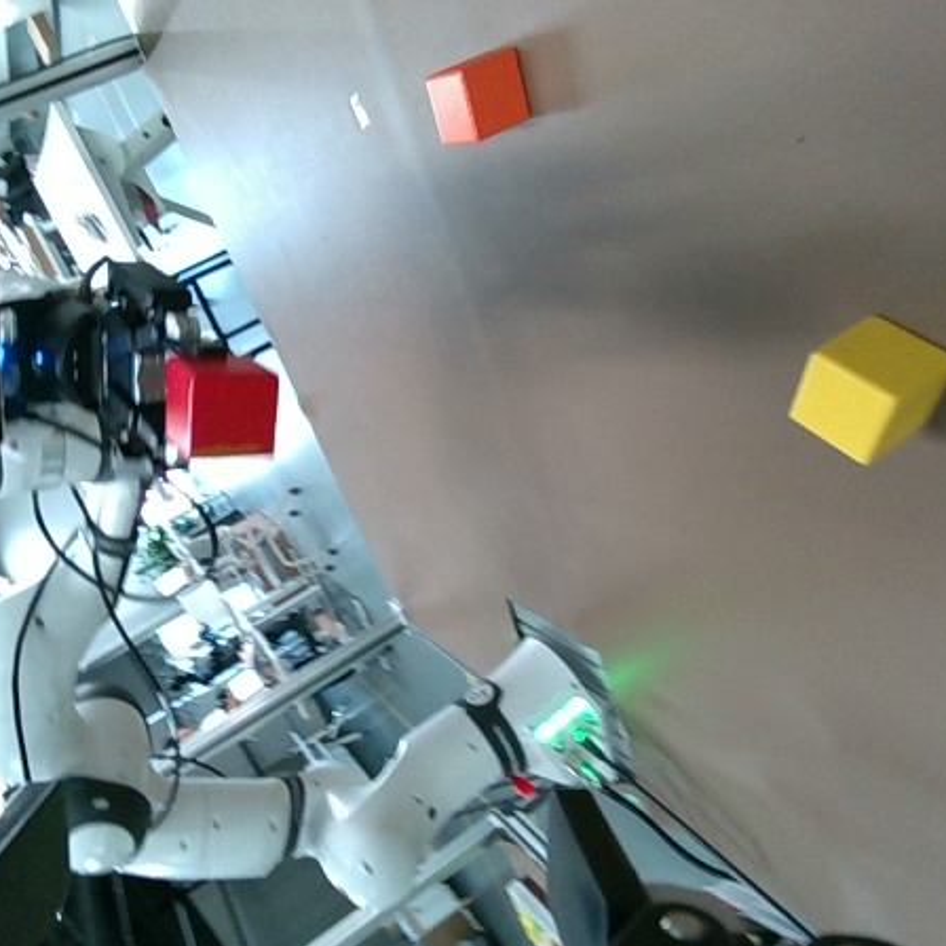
- How wide does the red block near 480,100 measure (cm)? Roughly is fine.
- 7 cm
